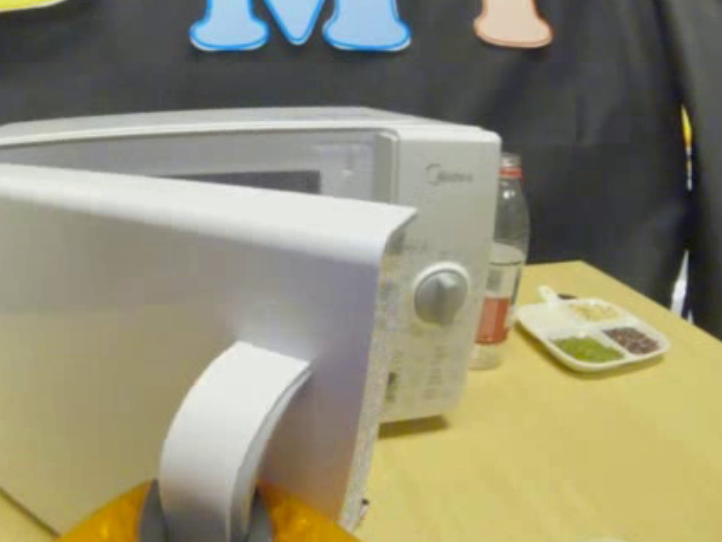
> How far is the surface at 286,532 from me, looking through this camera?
0.115 m
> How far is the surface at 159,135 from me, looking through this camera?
0.315 m
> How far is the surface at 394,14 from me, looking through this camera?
0.796 m
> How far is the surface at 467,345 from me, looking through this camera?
0.444 m
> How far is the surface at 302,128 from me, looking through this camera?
0.348 m
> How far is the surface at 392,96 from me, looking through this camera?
0.831 m
